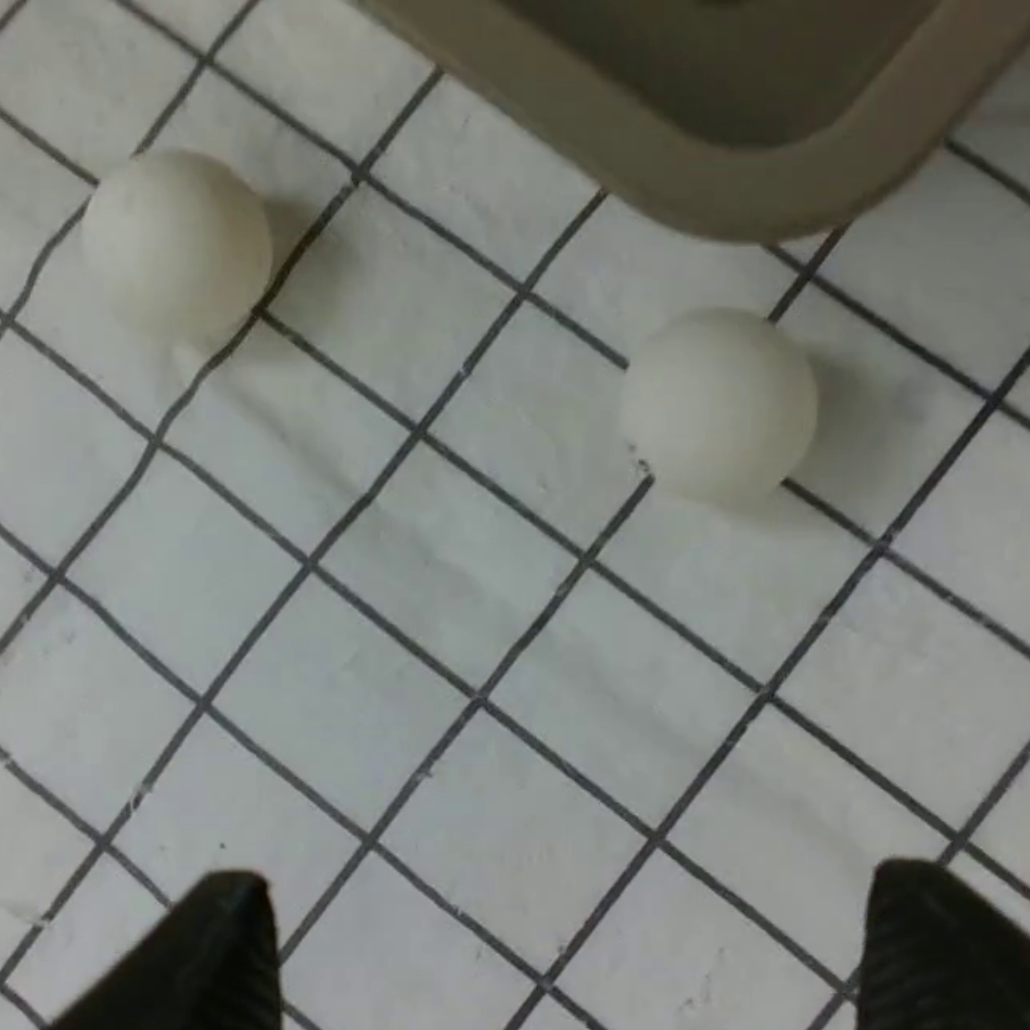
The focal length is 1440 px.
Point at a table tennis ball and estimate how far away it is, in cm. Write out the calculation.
Position in the image: (177, 241)
Edges: (114, 308), (241, 180)
Span in the image = sqrt((241 - 114)**2 + (308 - 180)**2) = 180 px
True span ~ 3.8 cm
Depth = focal length * true span / span in the image = 1440 * 3.8 / 180 = 30.4 cm
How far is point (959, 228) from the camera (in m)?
0.310
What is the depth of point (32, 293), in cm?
33.9
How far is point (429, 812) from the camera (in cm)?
31.2
